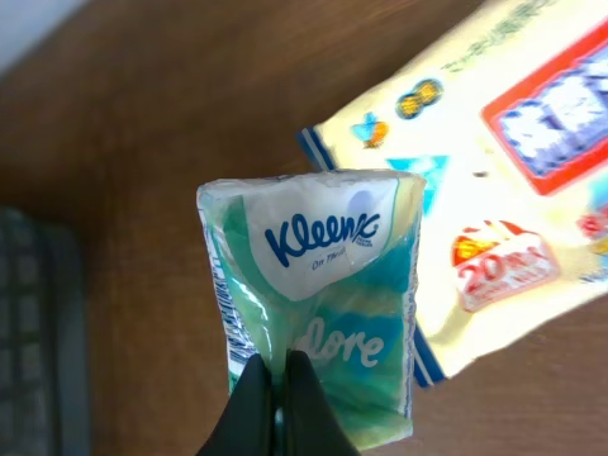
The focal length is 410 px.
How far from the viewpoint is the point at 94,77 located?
1.173 ft

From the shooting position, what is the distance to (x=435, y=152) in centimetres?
18.0

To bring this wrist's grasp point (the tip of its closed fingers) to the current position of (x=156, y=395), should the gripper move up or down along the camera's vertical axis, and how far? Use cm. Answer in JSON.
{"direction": "down", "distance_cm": 9.4}

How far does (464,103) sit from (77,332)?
340 millimetres

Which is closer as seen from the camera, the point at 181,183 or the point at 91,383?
the point at 181,183

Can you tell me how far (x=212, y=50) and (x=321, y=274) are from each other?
0.246m

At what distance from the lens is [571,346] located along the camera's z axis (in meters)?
0.177

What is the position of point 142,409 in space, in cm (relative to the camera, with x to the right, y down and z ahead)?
(-12.6, 14.2, 31.3)

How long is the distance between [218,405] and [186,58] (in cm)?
24.8

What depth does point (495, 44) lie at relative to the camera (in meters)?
0.165

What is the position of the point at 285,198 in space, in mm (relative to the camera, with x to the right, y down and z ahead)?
(-4, -6, 85)

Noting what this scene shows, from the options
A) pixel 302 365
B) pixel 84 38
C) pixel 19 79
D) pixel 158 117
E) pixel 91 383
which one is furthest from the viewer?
pixel 19 79

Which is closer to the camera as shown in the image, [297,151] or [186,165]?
[297,151]

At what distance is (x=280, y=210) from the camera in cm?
8.5

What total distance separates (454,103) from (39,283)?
321mm

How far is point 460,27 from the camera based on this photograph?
0.176m

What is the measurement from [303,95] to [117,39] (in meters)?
0.203

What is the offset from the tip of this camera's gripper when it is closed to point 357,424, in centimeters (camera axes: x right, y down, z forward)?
(1.9, 1.6, 0.9)

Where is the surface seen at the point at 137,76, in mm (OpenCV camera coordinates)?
(-136, -123, 327)

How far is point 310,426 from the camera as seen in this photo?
0.062 metres

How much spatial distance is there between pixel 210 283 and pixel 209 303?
0.046ft

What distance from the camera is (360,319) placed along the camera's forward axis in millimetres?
102

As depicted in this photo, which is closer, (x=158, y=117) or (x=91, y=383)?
(x=158, y=117)

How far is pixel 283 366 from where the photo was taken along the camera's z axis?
0.086 meters

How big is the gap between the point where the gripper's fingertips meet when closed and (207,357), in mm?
204

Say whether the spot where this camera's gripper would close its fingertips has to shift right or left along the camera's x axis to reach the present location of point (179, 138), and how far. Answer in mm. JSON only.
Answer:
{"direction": "left", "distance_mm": 87}

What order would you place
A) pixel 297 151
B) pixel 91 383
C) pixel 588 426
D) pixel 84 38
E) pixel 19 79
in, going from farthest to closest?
pixel 19 79
pixel 84 38
pixel 91 383
pixel 297 151
pixel 588 426
